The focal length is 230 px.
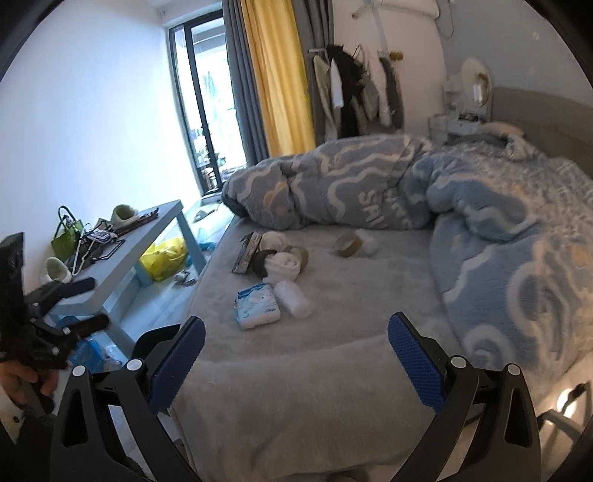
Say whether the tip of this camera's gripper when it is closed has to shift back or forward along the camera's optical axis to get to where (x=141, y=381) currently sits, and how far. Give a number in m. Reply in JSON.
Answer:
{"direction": "back", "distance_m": 0.071}

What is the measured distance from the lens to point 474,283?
0.708ft

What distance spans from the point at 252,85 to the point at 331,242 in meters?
1.920

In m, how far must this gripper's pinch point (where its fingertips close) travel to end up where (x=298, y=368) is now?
0.138

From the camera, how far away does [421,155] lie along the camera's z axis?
502mm

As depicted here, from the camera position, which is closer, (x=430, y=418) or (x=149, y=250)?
(x=430, y=418)

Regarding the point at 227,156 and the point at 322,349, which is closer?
the point at 322,349

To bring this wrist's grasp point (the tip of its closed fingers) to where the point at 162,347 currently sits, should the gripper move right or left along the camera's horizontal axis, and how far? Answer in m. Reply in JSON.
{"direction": "left", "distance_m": 0.057}

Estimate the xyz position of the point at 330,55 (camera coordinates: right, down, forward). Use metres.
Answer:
(0.300, -1.664, 1.402)

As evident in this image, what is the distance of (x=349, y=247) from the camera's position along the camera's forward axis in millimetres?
406

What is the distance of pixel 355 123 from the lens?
1723 millimetres

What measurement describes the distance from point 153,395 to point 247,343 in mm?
225

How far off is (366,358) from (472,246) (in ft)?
0.712

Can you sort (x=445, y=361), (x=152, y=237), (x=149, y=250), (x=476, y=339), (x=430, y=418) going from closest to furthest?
(x=445, y=361), (x=430, y=418), (x=476, y=339), (x=152, y=237), (x=149, y=250)

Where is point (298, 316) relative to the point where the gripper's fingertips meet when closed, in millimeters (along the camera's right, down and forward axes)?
(2, 49, 157)

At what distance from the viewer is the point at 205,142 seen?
7.196 ft

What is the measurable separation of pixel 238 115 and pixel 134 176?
1071 mm

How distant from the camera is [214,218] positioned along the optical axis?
1.966 meters

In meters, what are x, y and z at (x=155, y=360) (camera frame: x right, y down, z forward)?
(-0.055, 0.043, 0.069)

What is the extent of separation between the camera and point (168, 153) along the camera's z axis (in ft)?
5.781

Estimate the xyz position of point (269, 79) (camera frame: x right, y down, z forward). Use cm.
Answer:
(-23.6, -152.1, 160.8)

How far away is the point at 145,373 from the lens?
61 millimetres

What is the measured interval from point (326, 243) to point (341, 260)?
0.077m

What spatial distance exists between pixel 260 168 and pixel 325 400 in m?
0.480

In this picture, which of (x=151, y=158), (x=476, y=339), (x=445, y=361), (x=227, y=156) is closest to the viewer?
(x=445, y=361)

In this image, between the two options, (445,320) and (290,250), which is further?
(290,250)

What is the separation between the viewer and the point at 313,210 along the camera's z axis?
1.669 feet
